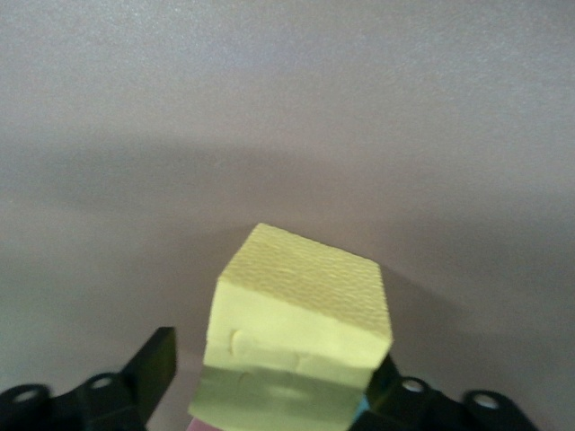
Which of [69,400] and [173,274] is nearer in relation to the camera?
[69,400]

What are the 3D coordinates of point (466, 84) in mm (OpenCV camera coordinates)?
(71, -54, 138)

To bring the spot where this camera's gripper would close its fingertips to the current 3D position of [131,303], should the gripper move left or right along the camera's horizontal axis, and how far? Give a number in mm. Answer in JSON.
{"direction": "left", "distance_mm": 75}

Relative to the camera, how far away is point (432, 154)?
5.78 inches

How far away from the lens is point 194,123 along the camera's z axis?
0.16 m

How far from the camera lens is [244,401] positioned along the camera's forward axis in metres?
0.12

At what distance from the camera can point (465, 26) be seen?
13.3 cm

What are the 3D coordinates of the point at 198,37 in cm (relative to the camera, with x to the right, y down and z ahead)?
(-3.9, -7.7, 14.6)

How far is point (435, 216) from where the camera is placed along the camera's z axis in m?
0.15

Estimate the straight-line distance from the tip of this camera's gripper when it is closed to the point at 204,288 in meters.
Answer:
0.05

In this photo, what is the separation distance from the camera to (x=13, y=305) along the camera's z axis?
19.8 centimetres

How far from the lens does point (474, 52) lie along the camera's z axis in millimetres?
135

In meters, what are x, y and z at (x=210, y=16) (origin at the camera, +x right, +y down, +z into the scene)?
(-0.033, -0.084, 0.143)

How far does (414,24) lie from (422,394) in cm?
13.3

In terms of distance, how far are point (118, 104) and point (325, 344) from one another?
0.14m

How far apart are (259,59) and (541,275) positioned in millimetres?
157

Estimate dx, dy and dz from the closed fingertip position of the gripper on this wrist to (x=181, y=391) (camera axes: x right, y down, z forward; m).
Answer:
(-0.052, 0.037, 0.035)

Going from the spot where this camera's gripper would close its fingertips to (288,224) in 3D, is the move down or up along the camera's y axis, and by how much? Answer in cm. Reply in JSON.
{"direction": "up", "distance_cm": 6.0}

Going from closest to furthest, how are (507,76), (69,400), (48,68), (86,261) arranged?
(69,400), (507,76), (48,68), (86,261)

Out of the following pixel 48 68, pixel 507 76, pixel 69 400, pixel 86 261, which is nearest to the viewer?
pixel 69 400

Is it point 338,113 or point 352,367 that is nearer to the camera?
point 352,367

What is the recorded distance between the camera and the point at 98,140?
6.45 inches

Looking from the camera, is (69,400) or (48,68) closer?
(69,400)

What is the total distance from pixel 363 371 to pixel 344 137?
92 mm

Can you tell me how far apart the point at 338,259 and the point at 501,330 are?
0.291 ft

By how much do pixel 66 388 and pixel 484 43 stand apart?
0.28 m

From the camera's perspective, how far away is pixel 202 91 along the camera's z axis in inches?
5.97
